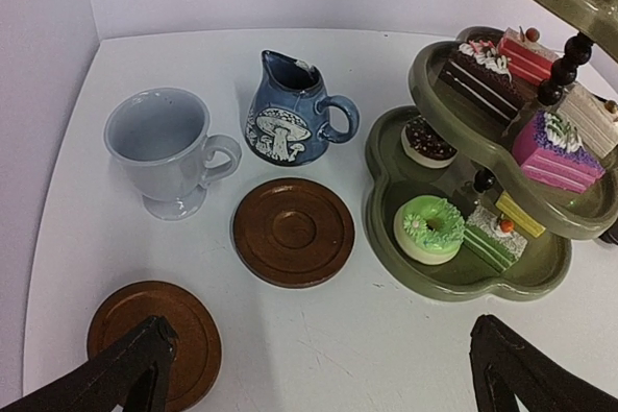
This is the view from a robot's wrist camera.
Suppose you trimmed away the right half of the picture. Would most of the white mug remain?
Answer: yes
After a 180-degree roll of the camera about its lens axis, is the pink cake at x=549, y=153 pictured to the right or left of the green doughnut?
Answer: left
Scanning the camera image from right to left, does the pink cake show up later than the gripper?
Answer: no
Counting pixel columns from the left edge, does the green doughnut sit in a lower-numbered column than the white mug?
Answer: no
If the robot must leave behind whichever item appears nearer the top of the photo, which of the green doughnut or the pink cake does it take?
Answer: the green doughnut
